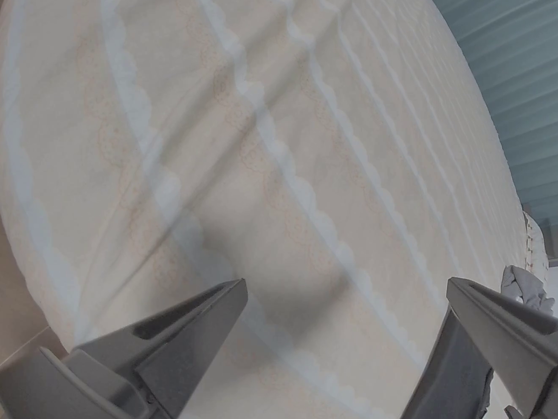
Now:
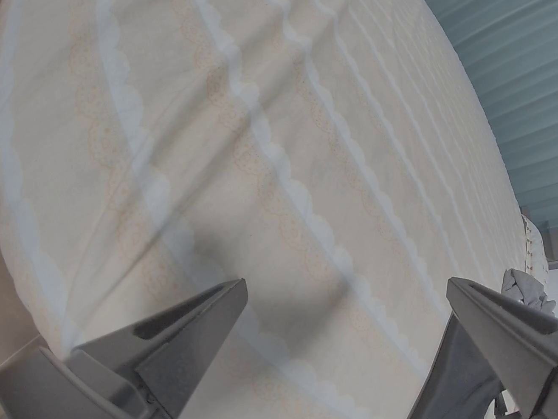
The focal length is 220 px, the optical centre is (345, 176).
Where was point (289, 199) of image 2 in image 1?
[294, 195]
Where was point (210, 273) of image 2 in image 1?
[219, 267]
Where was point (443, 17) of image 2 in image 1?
[447, 11]
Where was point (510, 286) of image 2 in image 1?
[509, 283]
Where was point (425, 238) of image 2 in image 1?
[425, 234]
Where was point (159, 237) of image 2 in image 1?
[170, 233]
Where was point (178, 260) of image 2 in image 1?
[188, 255]
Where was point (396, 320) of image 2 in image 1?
[395, 313]
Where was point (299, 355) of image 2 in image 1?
[302, 345]
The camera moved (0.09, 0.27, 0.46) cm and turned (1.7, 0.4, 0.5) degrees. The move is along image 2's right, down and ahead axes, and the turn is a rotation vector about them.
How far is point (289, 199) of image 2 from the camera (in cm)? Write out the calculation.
Same point in image 1: (294, 195)
Lens distortion: small
Corrected for the turn = (294, 195) rotated by (-1.7, -0.4, -0.5) degrees = (292, 202)
Parallax in x = 292 − 289 = 3 px, too small to triangulate
Estimated depth ≈ 14.3 cm
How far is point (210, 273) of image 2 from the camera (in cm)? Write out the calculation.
Same point in image 1: (219, 267)
Lens distortion: too large to triangulate
Estimated depth ≈ 9.7 cm
